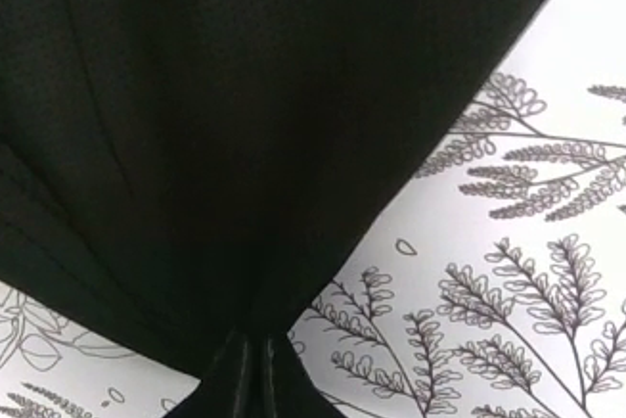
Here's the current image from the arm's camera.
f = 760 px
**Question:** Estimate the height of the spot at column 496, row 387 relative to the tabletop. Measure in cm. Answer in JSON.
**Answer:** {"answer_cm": 0.0}

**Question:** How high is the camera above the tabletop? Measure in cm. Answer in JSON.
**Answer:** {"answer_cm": 11.8}

